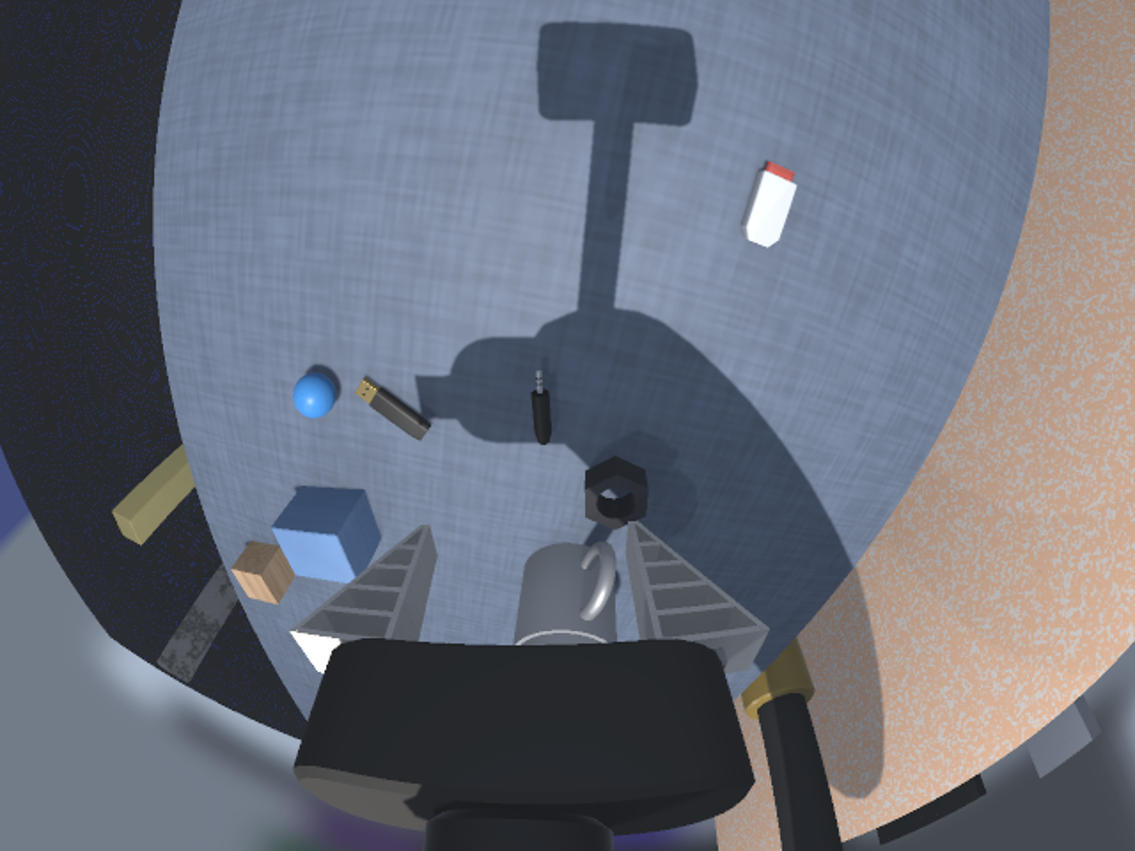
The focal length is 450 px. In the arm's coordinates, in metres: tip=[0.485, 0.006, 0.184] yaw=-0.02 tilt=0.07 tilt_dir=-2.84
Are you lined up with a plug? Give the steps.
Plug: pixel (541, 412)
Spot straight below the gripper: (547, 416)
Offset right in the image ≈ -0.003 m
Offset up in the image ≈ 0.004 m
Image right, in the arm's axes = (cos(yaw), sin(yaw)) = (cos(-0.02), sin(-0.02)) = (1.000, -0.020)
Image up, in the arm's axes = (-sin(yaw), cos(yaw)) = (0.020, 1.000)
Move = offset right * image right + offset up * image up = -0.003 * (1.000, -0.020) + 0.004 * (0.020, 1.000) = (-0.003, 0.004) m
Goal = tip + move = (0.485, 0.006) + (-0.003, 0.004) = (0.482, 0.010) m
Length of the move = sqrt((-0.003)^2 + 0.004^2) = 0.005 m
Lined up (within 0.02 m)? 0.005 < 0.02, so yes
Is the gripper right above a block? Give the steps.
Block: pixel (328, 532)
Spot straight below the gripper: (547, 416)
Offset right in the image ≈ -0.144 m
Offset up in the image ≈ -0.065 m
Image right, in the arm's axes = (cos(yaw), sin(yaw)) = (cos(-0.02), sin(-0.02)) = (1.000, -0.020)
Image up, in the arm's axes = (-sin(yaw), cos(yaw)) = (0.020, 1.000)
Move = offset right * image right + offset up * image up = -0.144 * (1.000, -0.020) + (-0.065) * (0.020, 1.000) = (-0.145, -0.062) m
Goal = tip + move = (0.485, 0.006) + (-0.145, -0.062) = (0.340, -0.056) m
Length of the move = sqrt((-0.145)^2 + (-0.062)^2) = 0.158 m
Lined up (within 0.02 m)? 0.158 >= 0.02, so no
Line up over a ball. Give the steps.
Ball: pixel (314, 396)
Spot straight below the gripper: (547, 416)
Offset right in the image ≈ -0.137 m
Offset up in the image ≈ 0.022 m
Image right, in the arm's axes = (cos(yaw), sin(yaw)) = (cos(-0.02), sin(-0.02)) = (1.000, -0.020)
Image up, in the arm's axes = (-sin(yaw), cos(yaw)) = (0.020, 1.000)
Move = offset right * image right + offset up * image up = -0.137 * (1.000, -0.020) + 0.022 * (0.020, 1.000) = (-0.137, 0.025) m
Goal = tip + move = (0.485, 0.006) + (-0.137, 0.025) = (0.348, 0.031) m
Length of the move = sqrt((-0.137)^2 + 0.025^2) = 0.139 m
Lined up before the move (within 0.02 m)? 0.139 >= 0.02, so no
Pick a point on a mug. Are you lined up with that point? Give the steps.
Mug: pixel (566, 594)
Spot straight below the gripper: (547, 416)
Offset right in the image ≈ 0.011 m
Offset up in the image ≈ -0.109 m
Image right, in the arm's axes = (cos(yaw), sin(yaw)) = (cos(-0.02), sin(-0.02)) = (1.000, -0.020)
Image up, in the arm's axes = (-sin(yaw), cos(yaw)) = (0.020, 1.000)
Move = offset right * image right + offset up * image up = 0.011 * (1.000, -0.020) + (-0.109) * (0.020, 1.000) = (0.009, -0.109) m
Goal = tip + move = (0.485, 0.006) + (0.009, -0.109) = (0.494, -0.103) m
Length of the move = sqrt(0.009^2 + (-0.109)^2) = 0.109 m
Lined up (within 0.02 m)? 0.109 >= 0.02, so no
